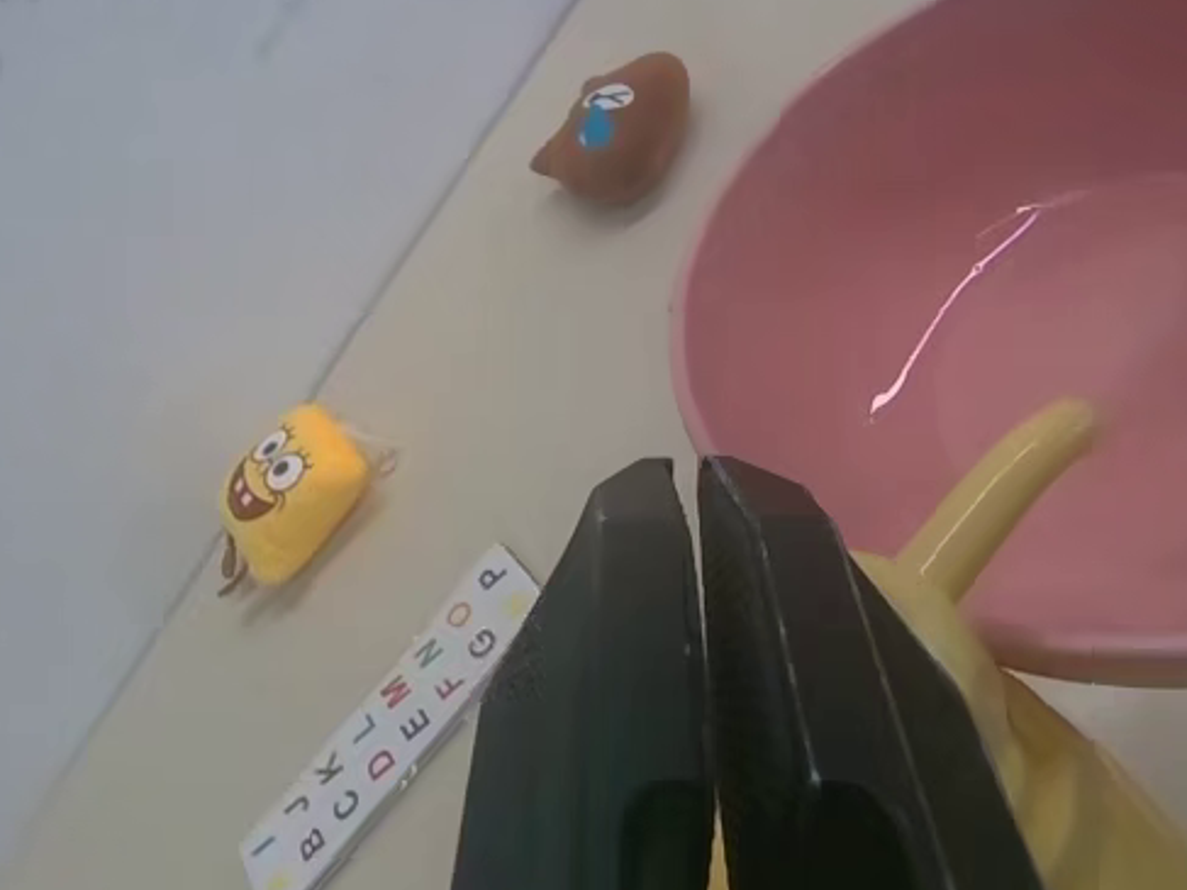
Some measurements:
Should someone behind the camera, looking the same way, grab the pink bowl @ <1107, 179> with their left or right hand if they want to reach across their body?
left
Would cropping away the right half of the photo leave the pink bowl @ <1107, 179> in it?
no
